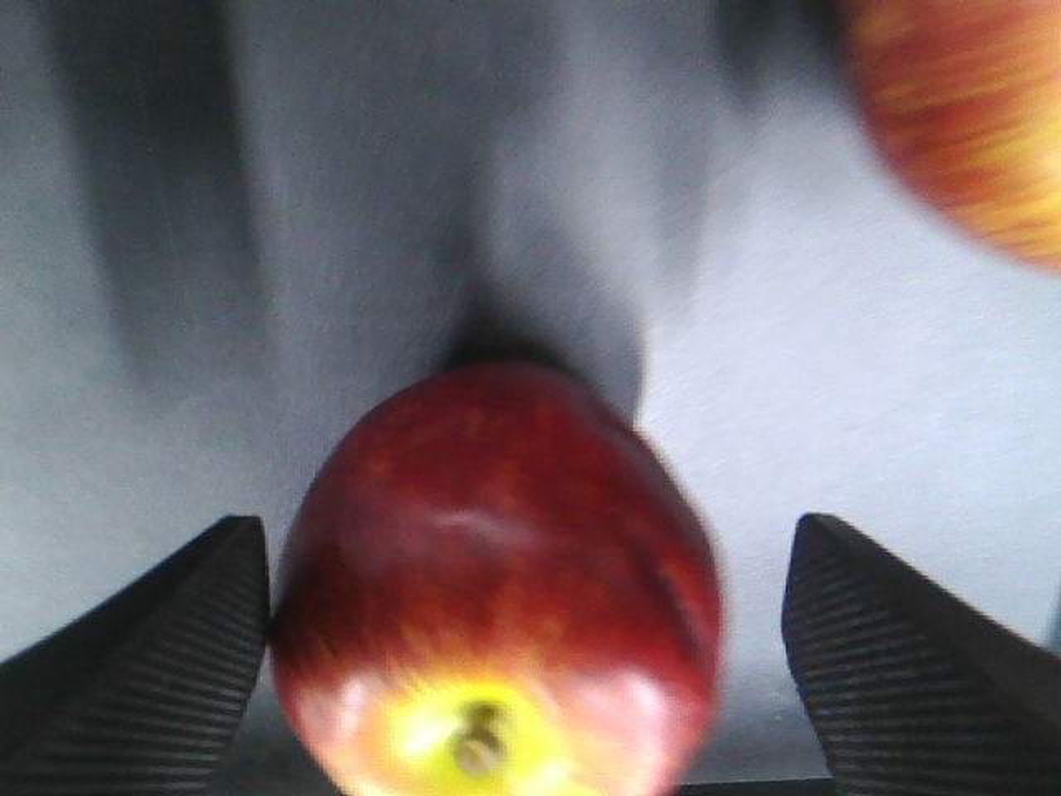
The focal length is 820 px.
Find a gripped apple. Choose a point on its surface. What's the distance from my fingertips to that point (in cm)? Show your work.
Where the fingertips would meet: pixel (532, 580), depth ≈ 12.0 cm
Gripped apple: pixel (494, 626), depth ≈ 10.6 cm
Ahead = object depth − fingertip depth = 10.6 − 12.0 = -1.4 cm
Right of the fingertips ≈ -0.5 cm
Down from the fingertips ≈ 0.2 cm
Straight-line distance = √(ahead² + right² + down²) = √((-1.4)² + (-0.5)² + 0.2²) = 1.5 cm
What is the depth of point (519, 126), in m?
0.16
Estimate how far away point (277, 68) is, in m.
0.15
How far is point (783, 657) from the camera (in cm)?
22.1
